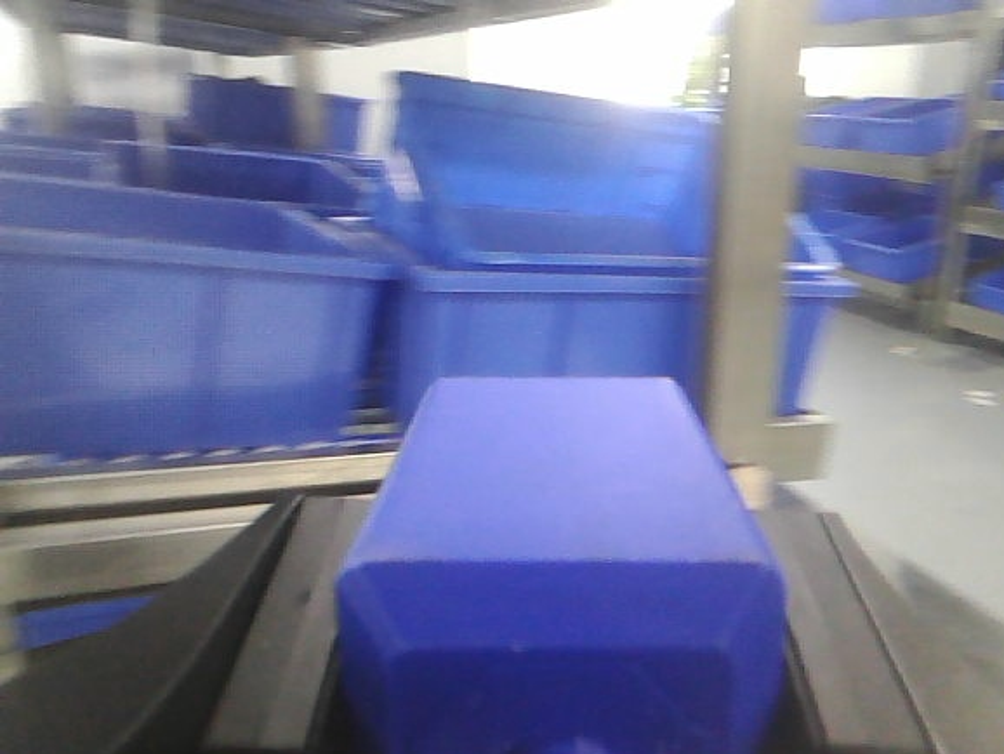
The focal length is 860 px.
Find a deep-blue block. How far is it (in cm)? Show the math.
Location: (556, 645)
Edges: (339, 605), (784, 605)
Size in pixels = 784 - 339 = 445 px
Real size: about 4.1 cm
Distance = focal length * real size / size in pixels = 860 * 4.1 / 445 = 7.9 cm
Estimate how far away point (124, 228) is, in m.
0.826
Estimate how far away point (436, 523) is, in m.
0.086
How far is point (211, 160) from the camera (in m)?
1.129
